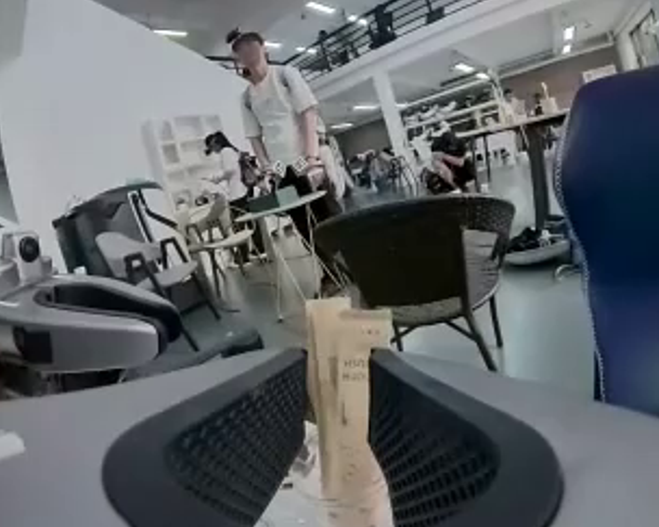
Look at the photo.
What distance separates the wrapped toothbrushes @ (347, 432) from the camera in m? 0.30 metres
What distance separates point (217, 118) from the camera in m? 4.07 metres
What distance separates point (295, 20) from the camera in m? 6.14 metres
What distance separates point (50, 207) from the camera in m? 2.18 metres
